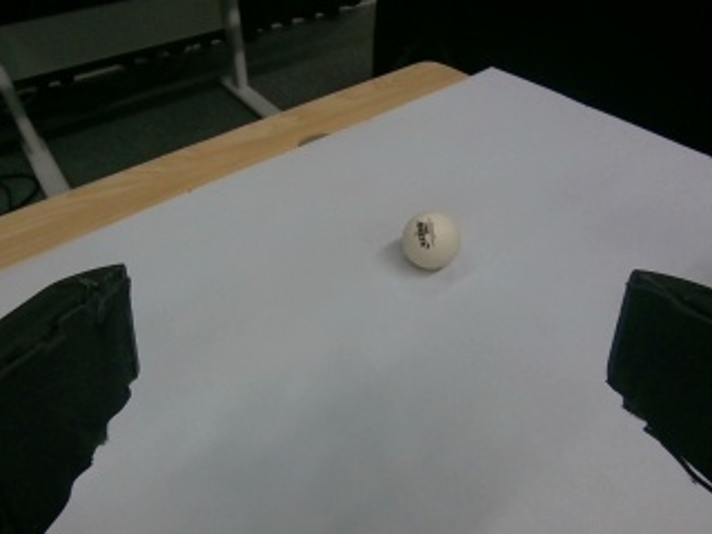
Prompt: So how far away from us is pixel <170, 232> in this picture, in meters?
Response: 0.366 m

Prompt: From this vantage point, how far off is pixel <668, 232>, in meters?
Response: 0.385 m

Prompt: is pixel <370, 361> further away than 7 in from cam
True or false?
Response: true

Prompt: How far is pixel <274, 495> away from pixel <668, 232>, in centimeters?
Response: 34.7 cm

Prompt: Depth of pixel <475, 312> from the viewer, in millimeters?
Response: 323 mm

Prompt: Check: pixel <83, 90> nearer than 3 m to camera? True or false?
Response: true

